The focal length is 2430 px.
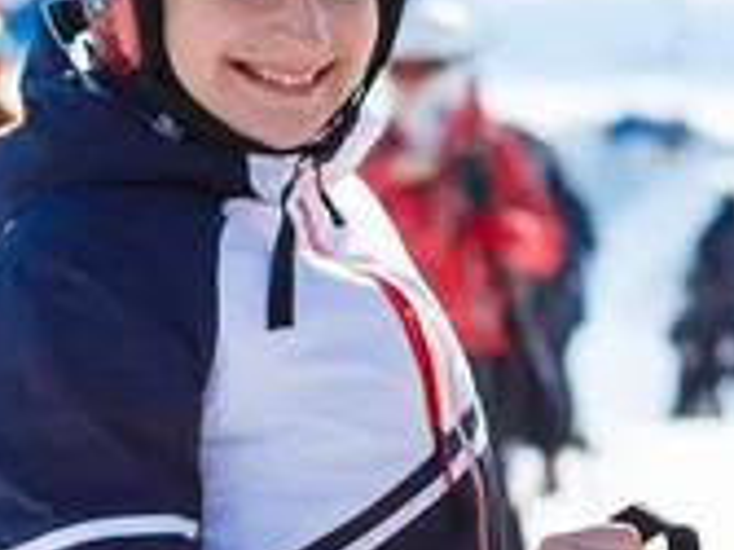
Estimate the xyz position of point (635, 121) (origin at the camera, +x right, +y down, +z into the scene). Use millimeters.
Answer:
(4093, -2348, 36935)

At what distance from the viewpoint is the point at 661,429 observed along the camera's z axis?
1337 cm

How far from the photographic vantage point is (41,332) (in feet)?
6.40

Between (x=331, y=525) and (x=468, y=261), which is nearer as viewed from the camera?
(x=331, y=525)

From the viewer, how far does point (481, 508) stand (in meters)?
2.26

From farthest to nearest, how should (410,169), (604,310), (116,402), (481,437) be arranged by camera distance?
(604,310) → (410,169) → (481,437) → (116,402)

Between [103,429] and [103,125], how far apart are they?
30cm

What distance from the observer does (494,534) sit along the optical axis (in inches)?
90.7

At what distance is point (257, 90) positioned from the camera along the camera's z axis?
214 cm

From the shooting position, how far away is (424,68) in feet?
27.3

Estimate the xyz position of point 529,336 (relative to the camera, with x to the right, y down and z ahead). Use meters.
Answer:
(0.60, 0.23, 9.02)

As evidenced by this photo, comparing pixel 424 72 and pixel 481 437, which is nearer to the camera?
pixel 481 437

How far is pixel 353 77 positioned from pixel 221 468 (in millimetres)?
404

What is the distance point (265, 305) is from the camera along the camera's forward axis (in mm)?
2042

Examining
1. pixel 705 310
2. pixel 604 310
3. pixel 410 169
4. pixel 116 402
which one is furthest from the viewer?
pixel 604 310

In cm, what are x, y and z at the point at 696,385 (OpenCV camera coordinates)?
(230, 77, 1685)

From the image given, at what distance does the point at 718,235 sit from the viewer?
1664cm

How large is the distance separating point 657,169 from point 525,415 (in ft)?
88.9

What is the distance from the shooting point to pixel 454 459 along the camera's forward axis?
222cm

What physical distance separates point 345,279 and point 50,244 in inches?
10.7

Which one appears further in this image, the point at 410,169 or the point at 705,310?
the point at 705,310

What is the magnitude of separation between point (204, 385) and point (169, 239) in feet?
0.40
